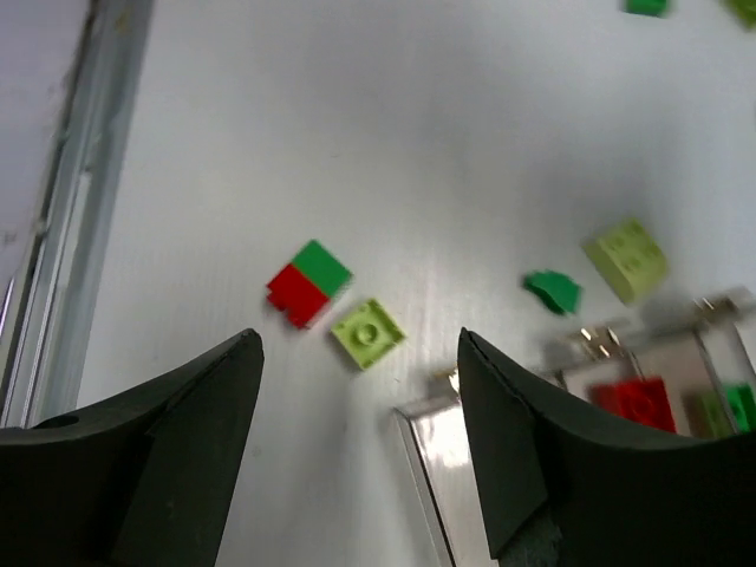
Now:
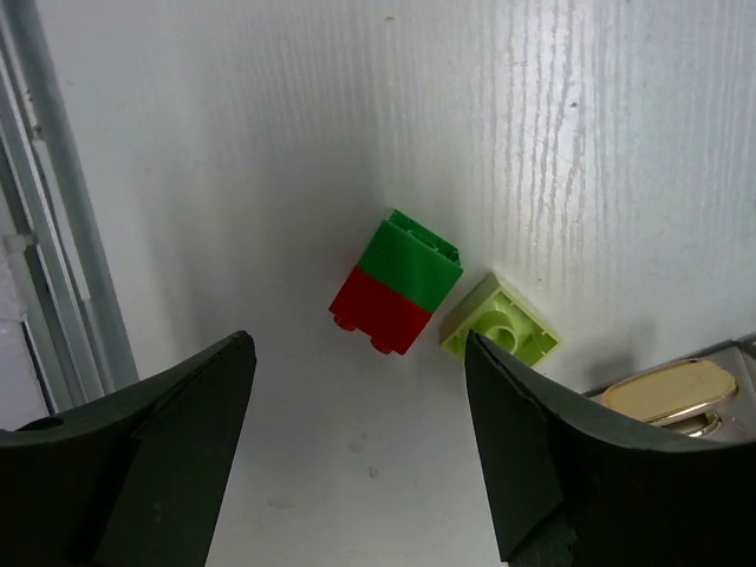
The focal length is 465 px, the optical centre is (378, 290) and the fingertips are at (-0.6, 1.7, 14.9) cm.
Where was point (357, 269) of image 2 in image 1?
[290, 265]
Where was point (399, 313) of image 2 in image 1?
[311, 293]
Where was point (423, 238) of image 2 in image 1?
[331, 255]
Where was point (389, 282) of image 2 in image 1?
[309, 276]
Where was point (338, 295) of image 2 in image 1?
[275, 278]
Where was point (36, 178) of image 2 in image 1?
[70, 194]
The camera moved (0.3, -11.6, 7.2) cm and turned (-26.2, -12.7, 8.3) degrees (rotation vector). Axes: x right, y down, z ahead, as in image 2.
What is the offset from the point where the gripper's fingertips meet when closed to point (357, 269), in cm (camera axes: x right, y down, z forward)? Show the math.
Same point in image 1: (290, 265)
Lens distortion: small
Without the rotation = (290, 265) rotated by (26.2, 12.7, -8.3) degrees = (371, 40)
Parallax in y = 40 - 269 = -229 px
Pixels from centre = 40 - 290 = -250 px
Depth = (focal length × move down - pixels from centre × move ahead) / parallax = (465 × (-11.6) - (-250) × 7.2) / (-229) = (-5394 - (-1800)) / (-229) = -3594 / (-229) = 15.7 cm
Right of the camera = (x - centre x) × depth / focal length = (357 - 378) × 15.7 / 465 = -0.7 cm
Down from the camera = (y - centre y) × depth / focal length = (269 - 290) × 15.7 / 465 = -0.7 cm
Offset = (right, down, depth) - fingertips = (-0.7, -0.7, 15.7) - (-0.6, 1.7, 14.9) = (-0.1, -2.4, 0.8) cm
Would closing now pinch that exact spot? no
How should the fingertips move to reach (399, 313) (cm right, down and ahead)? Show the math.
Same point in image 1: (311, 293)
Lens distortion: small
Without the rotation = (311, 293) rotated by (26.2, 12.7, -8.3) degrees = (399, 69)
Parallax in y = 69 - 313 = -244 px
Pixels from centre = 69 - 290 = -221 px
Depth = (focal length × move down - pixels from centre × move ahead) / parallax = (465 × (-11.6) - (-221) × 7.2) / (-244) = (-5394 - (-1591.2)) / (-244) = -3802.8 / (-244) = 15.6 cm
Right of the camera = (x - centre x) × depth / focal length = (399 - 378) × 15.6 / 465 = 0.7 cm
Down from the camera = (y - centre y) × depth / focal length = (313 - 290) × 15.6 / 465 = 0.8 cm
Offset = (right, down, depth) - fingertips = (0.7, 0.8, 15.6) - (-0.6, 1.7, 14.9) = (1.3, -0.9, 0.7) cm
Would closing now pinch that exact spot? maybe
